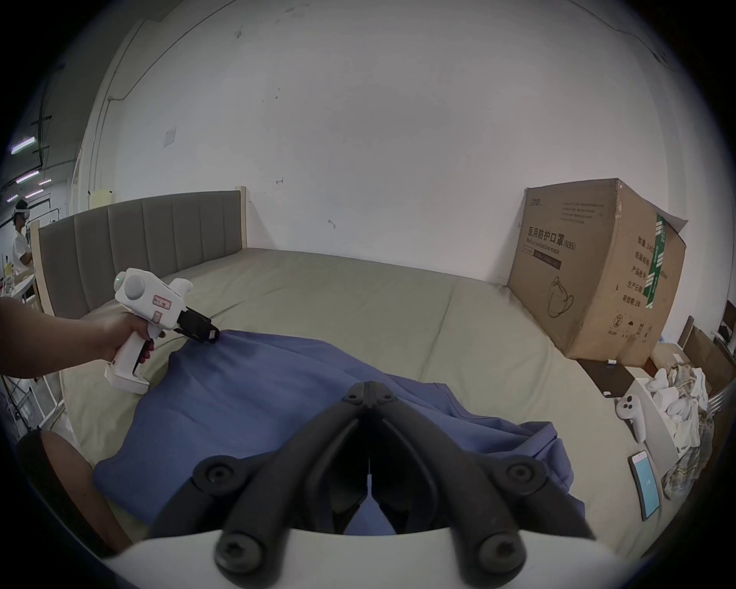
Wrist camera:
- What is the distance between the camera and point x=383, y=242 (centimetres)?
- 103.5 cm
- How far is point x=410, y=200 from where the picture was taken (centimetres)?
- 93.5 cm
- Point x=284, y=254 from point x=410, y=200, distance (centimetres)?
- 67.7 cm
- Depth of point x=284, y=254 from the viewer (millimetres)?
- 1054 mm
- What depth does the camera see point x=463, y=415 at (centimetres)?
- 26.3 cm
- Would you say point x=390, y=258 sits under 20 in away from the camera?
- No
